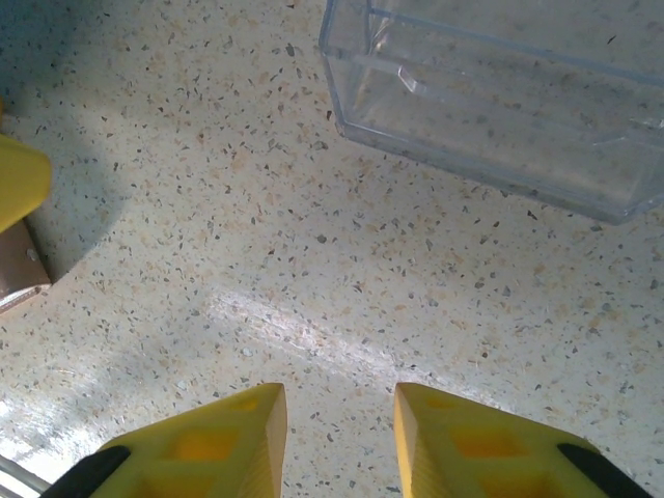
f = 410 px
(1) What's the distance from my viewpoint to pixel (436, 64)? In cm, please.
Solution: ~14.3 cm.
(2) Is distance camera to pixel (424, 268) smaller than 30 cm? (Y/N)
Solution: Y.
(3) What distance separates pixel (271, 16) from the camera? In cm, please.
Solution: ~15.7 cm.
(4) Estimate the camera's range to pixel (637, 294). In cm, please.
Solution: ~13.7 cm.
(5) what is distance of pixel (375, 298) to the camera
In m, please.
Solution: ~0.162 m.
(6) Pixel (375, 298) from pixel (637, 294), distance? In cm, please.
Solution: ~9.1 cm.
